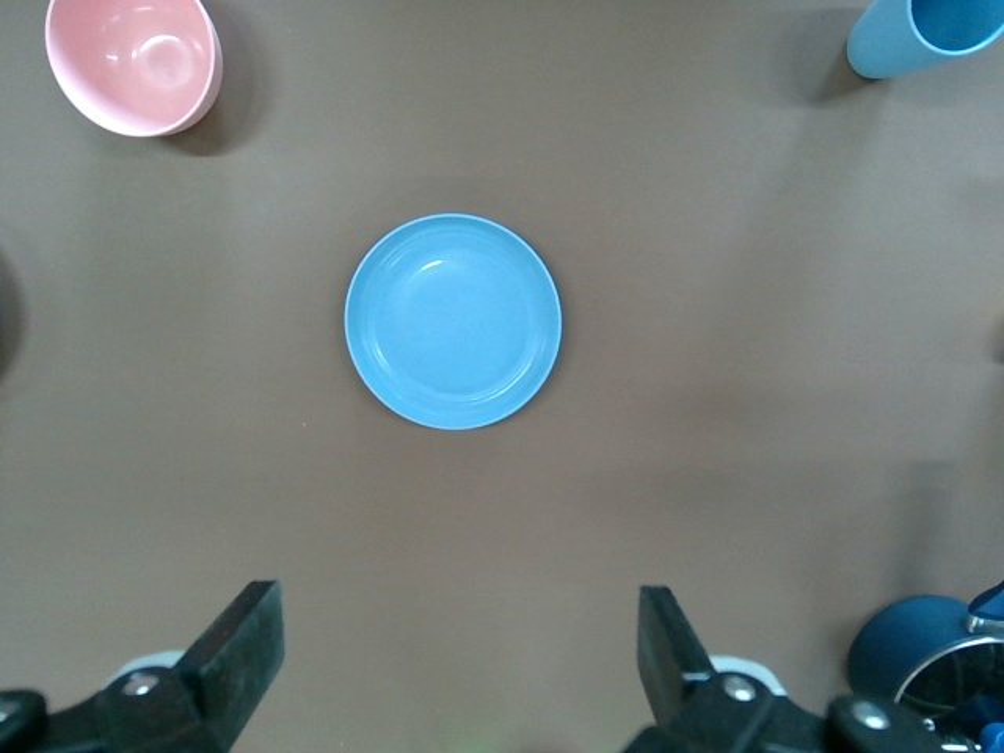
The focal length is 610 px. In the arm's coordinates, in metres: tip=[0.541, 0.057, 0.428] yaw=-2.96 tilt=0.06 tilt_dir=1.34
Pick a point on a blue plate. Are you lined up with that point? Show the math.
Blue plate: at (451, 306)
Where the gripper would land: (501, 365)
Gap right in the image ≈ -0.046 m
Gap up in the image ≈ 0.057 m
Image right, in the arm's axes = (cos(yaw), sin(yaw)) = (cos(-2.96), sin(-2.96)) = (-0.984, -0.181)
Image up, in the arm's axes = (-sin(yaw), cos(yaw)) = (0.181, -0.984)
Move = gap right * image right + gap up * image up = -0.046 * (-0.984, -0.181) + 0.057 * (0.181, -0.984) = (0.056, -0.048) m
Goal = tip + move = (0.541, 0.057) + (0.056, -0.048) = (0.597, 0.009) m
Length of the move = sqrt(0.056^2 + (-0.048)^2) = 0.074 m
Lined up (within 0.02 m)? 0.074 >= 0.02, so no
